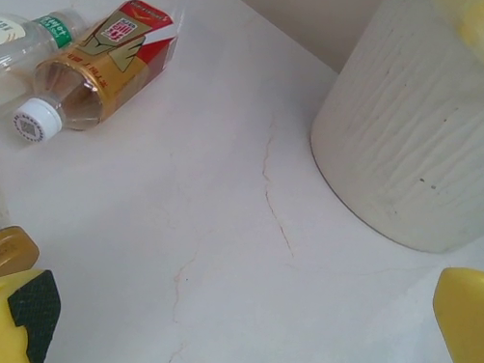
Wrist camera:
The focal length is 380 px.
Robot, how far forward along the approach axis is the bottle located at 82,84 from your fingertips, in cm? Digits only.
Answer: 21.0
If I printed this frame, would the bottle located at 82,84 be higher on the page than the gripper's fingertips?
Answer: yes
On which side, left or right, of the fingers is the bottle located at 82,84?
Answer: left
